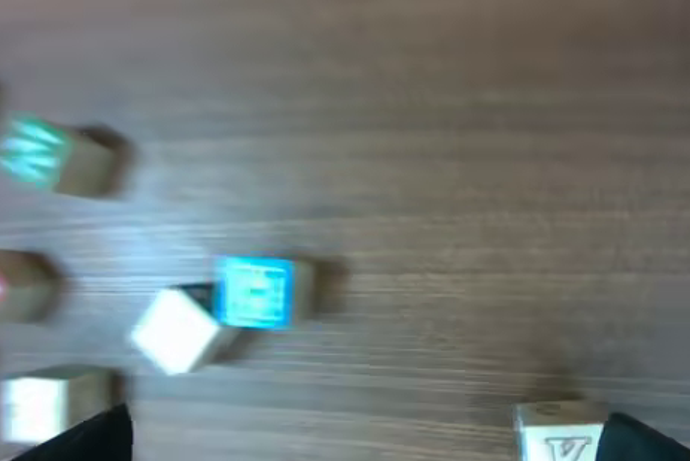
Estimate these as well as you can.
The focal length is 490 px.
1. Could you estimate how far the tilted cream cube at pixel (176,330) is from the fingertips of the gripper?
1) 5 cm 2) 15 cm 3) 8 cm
2
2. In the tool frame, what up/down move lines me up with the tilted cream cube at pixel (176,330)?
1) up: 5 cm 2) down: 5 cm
2
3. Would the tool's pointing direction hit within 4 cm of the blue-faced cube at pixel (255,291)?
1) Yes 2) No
2
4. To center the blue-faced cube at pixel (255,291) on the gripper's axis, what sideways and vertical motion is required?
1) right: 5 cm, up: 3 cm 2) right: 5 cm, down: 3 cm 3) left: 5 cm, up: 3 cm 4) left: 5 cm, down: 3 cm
4
